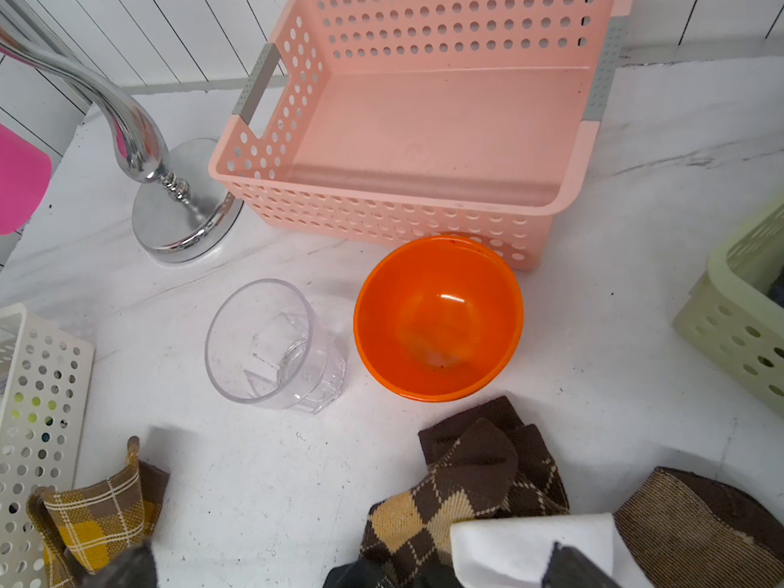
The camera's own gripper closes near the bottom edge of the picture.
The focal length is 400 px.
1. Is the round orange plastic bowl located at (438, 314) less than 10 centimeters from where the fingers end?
No
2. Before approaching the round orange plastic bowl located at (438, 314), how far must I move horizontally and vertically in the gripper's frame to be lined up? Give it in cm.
Right: 6.6 centimeters; down: 3.1 centimeters
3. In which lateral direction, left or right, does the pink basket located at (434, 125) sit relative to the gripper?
Right
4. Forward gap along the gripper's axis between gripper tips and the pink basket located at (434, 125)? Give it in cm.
37.1 centimeters
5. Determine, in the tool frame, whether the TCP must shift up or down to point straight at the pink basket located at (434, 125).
Up
